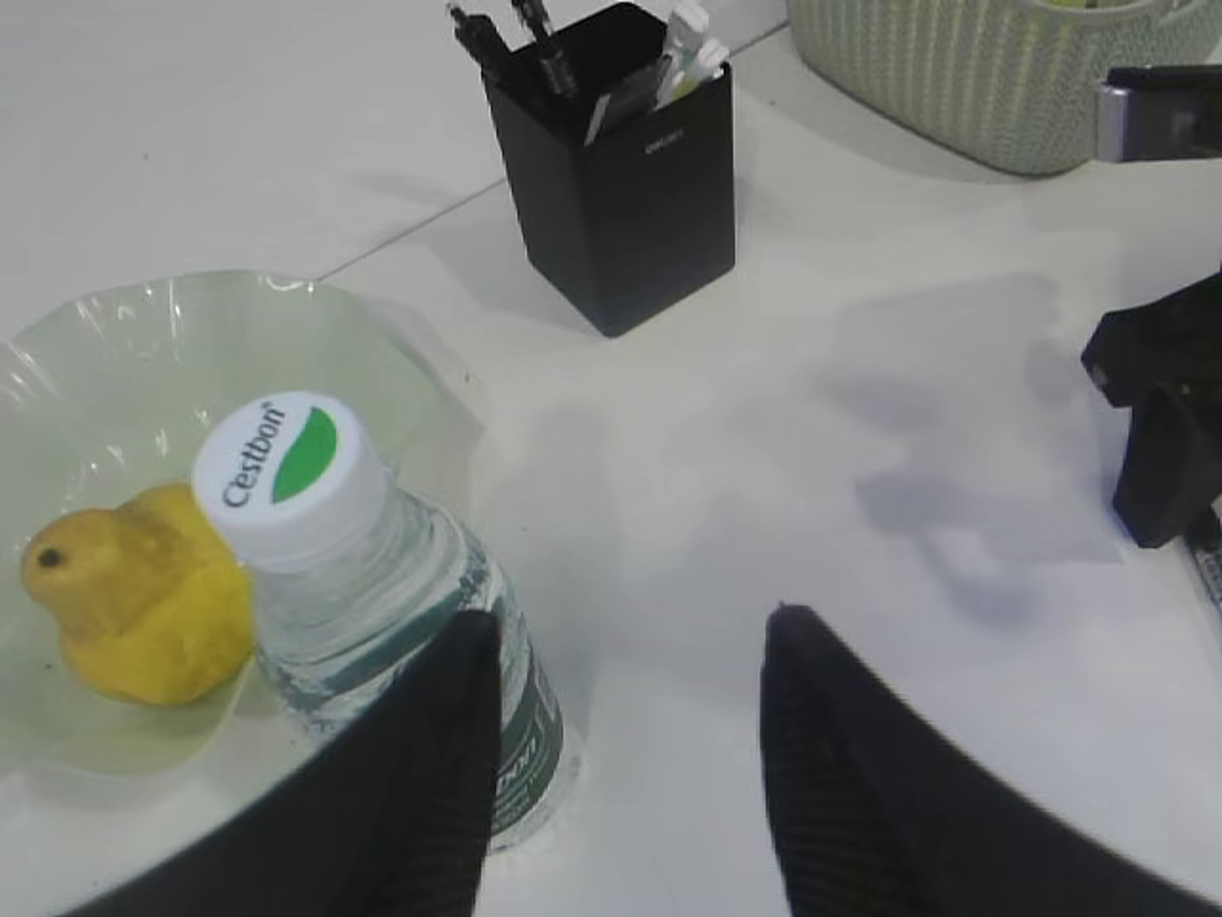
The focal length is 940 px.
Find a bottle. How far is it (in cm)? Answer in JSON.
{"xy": [363, 568], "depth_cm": 18.7}
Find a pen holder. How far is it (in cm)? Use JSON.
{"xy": [625, 218], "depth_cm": 38.1}
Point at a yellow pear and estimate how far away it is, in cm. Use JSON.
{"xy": [146, 591], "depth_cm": 29.7}
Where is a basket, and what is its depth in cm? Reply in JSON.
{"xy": [995, 77], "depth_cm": 41.8}
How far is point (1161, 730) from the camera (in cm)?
29.5
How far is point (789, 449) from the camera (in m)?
0.378
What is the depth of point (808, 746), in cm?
9.6
